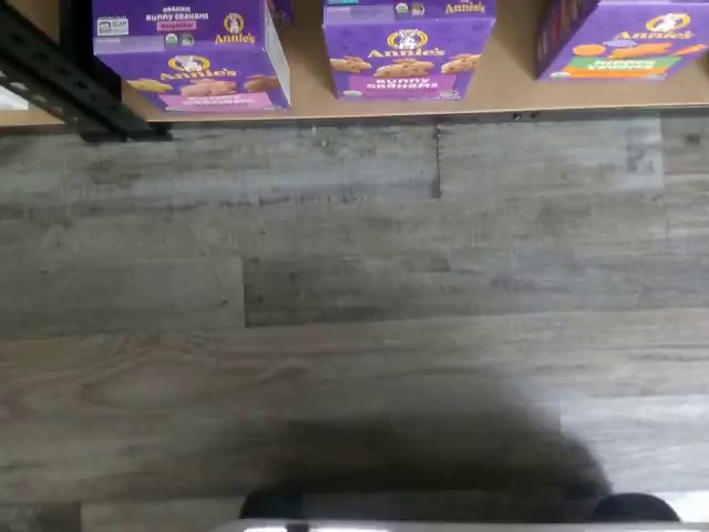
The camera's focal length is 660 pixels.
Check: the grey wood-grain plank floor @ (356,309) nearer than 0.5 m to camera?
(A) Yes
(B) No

(B) No

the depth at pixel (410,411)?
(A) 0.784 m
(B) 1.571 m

(A) 0.784 m

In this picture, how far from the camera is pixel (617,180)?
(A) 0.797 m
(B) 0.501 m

(A) 0.797 m

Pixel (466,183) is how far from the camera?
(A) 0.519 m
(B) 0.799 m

(B) 0.799 m

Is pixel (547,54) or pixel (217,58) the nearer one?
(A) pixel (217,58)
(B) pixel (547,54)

(A) pixel (217,58)

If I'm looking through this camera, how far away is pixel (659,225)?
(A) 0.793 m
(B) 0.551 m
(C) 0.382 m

(A) 0.793 m

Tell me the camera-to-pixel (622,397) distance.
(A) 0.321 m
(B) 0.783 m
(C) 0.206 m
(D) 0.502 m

(B) 0.783 m

